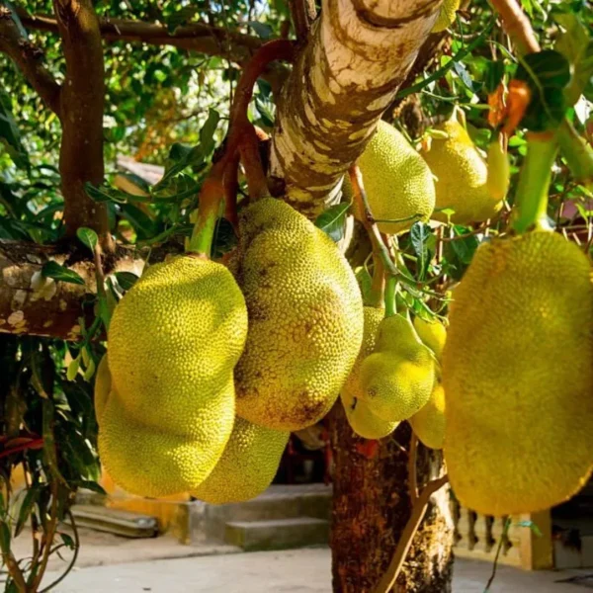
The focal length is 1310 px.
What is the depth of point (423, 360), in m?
2.848
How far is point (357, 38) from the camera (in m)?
2.237
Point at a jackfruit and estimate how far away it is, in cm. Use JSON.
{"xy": [172, 377], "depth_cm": 219.8}
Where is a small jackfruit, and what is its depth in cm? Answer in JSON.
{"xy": [294, 318], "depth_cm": 232.8}
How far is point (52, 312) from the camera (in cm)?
337.6
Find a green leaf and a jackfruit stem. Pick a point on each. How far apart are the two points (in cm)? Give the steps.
Green leaf: pixel (545, 89), depth: about 190.6 cm
Jackfruit stem: pixel (535, 183), depth: about 196.8 cm
Gap in the image plane: about 13.1 cm
Depth gap = 196.8 - 190.6 = 6.2 cm
Total distance = sqrt(gap in the image plane^2 + depth gap^2) = sqrt(13.1^2 + 6.2^2) = 14.5 cm
